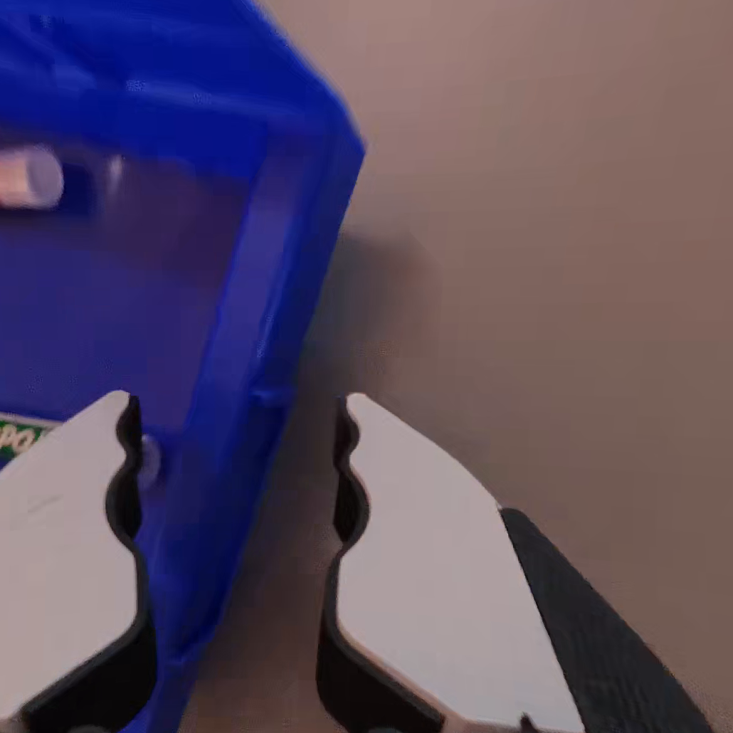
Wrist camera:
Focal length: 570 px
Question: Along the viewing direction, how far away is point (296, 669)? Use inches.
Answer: About 7.1 inches.

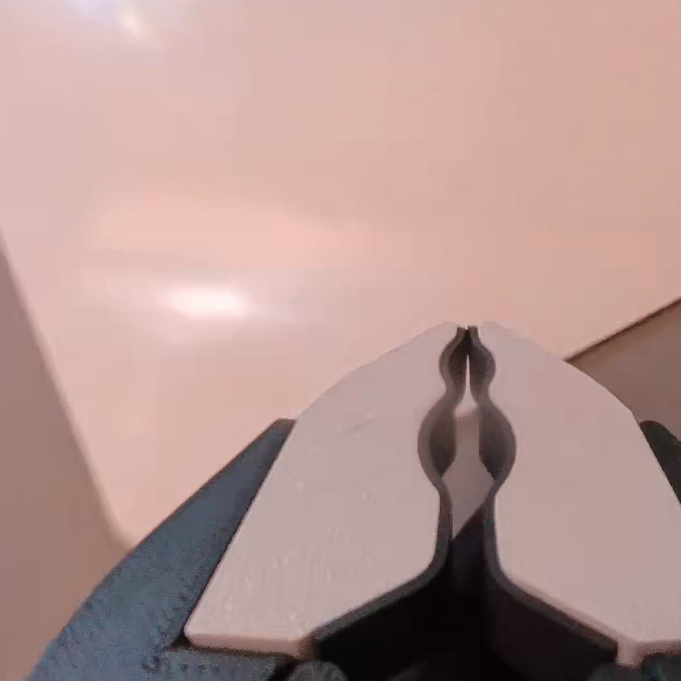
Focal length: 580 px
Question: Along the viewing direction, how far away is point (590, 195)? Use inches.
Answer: About 6.6 inches.

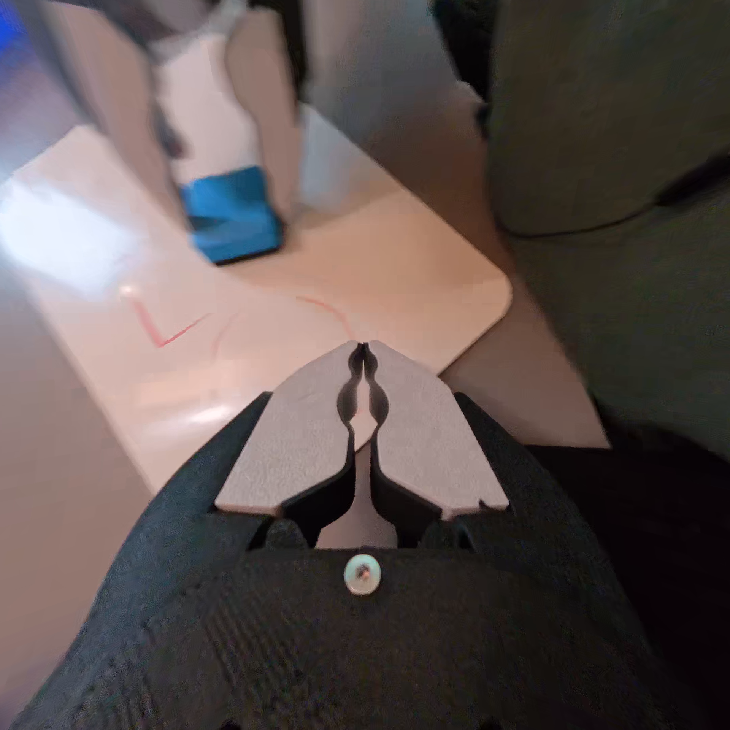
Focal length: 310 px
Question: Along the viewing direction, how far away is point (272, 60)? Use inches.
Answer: About 5.2 inches.

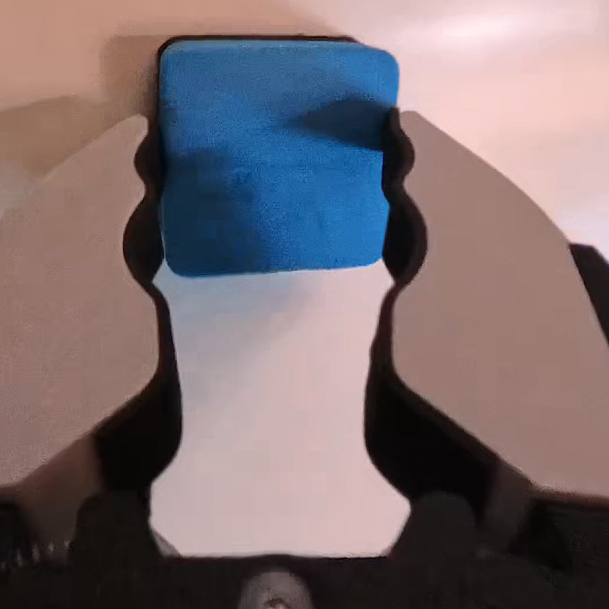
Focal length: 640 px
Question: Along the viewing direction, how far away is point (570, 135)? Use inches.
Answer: About 6.8 inches.

